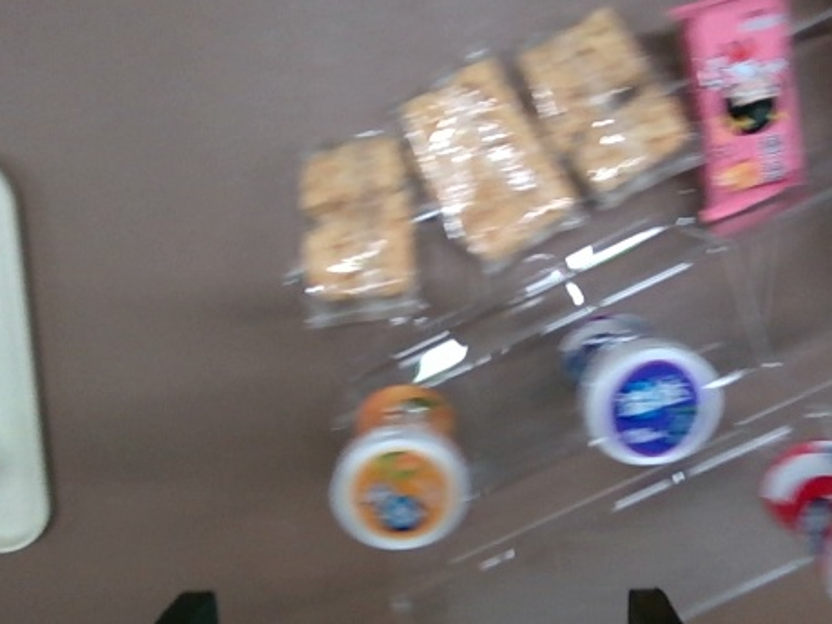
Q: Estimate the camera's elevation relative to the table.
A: The lens's height over the table is 0.457 metres.
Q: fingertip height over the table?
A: To bring its tips level with the table, the hand must descend 0.320 metres.
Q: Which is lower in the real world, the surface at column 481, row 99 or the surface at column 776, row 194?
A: Of the surface at column 481, row 99 and the surface at column 776, row 194, the surface at column 481, row 99 is lower.
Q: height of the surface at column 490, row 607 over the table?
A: Measured up from the table, the surface at column 490, row 607 is at 0.022 metres.
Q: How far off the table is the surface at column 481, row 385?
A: Relative to the table, the height of the surface at column 481, row 385 is 0.000 metres.
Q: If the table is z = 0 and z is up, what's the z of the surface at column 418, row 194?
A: Measured up from the table, the surface at column 418, row 194 is at 0.019 metres.
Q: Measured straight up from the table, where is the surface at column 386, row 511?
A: Measured up from the table, the surface at column 386, row 511 is at 0.173 metres.
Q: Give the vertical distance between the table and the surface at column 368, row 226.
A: Measured up from the table, the surface at column 368, row 226 is at 0.046 metres.
